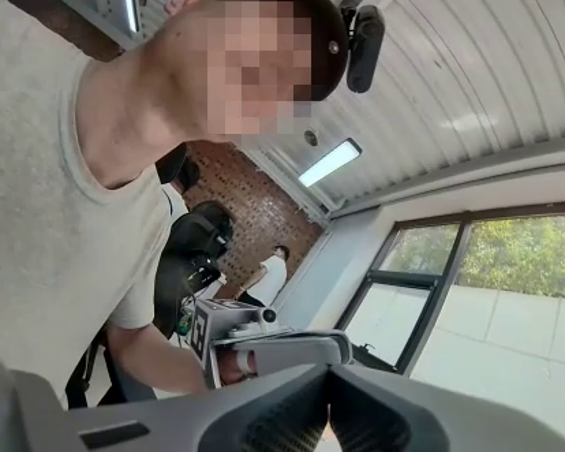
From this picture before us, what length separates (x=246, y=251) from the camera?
340.9 centimetres

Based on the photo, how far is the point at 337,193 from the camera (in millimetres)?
3484

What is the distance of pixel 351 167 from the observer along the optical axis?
2796 millimetres

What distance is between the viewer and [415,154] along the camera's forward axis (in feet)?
6.36

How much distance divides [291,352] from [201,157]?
12.689ft

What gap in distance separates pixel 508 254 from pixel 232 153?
4.01 metres

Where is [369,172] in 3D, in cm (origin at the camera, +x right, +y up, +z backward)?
(114.3, 75.7, -263.0)

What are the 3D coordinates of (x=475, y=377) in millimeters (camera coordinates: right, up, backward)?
(1172, -912, -692)

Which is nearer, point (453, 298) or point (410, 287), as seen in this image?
point (453, 298)

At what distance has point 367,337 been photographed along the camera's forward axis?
68.15 inches

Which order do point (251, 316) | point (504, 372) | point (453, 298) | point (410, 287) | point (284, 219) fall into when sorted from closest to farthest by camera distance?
point (251, 316) → point (504, 372) → point (453, 298) → point (410, 287) → point (284, 219)

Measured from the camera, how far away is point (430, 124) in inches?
62.63

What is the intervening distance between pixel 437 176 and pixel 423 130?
50.2 centimetres

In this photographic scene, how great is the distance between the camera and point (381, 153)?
2.27m

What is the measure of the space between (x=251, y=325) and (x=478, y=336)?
162.7cm

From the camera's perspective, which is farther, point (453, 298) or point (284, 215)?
point (284, 215)

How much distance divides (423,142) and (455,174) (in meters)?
0.46

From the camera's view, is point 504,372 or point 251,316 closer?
point 251,316

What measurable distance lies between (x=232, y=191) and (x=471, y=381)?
378.1cm

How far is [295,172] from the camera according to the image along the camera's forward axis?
3.56m

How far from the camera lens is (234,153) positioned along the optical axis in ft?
12.04

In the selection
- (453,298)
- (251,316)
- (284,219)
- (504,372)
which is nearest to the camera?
(251,316)

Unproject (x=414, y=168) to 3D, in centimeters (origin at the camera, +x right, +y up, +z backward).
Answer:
(147.8, 72.3, -207.1)
